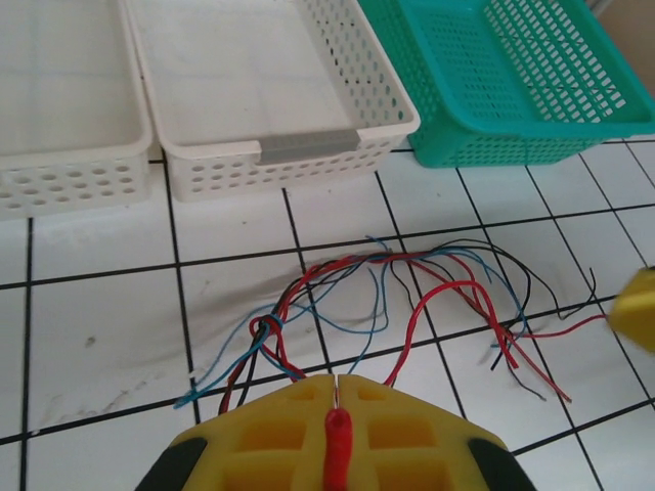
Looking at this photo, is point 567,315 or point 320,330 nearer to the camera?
point 320,330

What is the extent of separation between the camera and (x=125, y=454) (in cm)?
25.3

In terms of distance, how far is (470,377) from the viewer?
339 millimetres

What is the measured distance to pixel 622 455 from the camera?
1.132 ft

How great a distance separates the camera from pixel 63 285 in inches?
11.30

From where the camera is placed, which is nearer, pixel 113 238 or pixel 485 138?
pixel 113 238

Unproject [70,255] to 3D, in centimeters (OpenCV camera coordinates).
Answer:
(-18.9, 0.5, 29.7)

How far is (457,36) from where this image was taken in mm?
554

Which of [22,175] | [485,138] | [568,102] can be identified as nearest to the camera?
[22,175]

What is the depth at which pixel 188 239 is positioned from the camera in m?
0.327

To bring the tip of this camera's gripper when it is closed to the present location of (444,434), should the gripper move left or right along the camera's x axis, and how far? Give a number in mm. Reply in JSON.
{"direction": "right", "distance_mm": 18}

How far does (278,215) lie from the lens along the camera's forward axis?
35.9 cm

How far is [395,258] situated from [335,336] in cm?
9.3

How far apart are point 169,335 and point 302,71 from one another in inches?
12.24

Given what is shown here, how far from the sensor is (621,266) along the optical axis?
0.448m

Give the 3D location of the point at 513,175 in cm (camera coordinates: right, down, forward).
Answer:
(21.6, -8.4, 46.4)

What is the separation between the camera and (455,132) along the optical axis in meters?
0.356

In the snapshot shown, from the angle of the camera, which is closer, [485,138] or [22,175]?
[22,175]

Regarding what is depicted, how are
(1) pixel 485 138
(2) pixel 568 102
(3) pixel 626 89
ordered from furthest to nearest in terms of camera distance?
(2) pixel 568 102
(3) pixel 626 89
(1) pixel 485 138

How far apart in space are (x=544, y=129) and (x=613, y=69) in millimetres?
181

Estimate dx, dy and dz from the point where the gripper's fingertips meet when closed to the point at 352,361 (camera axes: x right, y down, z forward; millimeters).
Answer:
(20, 56, 225)

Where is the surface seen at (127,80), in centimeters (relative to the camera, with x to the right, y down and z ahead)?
(-18.5, -15.6, 37.5)

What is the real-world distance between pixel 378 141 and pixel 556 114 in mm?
289

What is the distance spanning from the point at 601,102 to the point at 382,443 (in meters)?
0.518

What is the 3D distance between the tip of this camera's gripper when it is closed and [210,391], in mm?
216

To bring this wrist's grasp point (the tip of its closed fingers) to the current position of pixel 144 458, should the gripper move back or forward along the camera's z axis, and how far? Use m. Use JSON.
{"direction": "forward", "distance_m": 0.162}

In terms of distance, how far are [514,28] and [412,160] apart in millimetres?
280
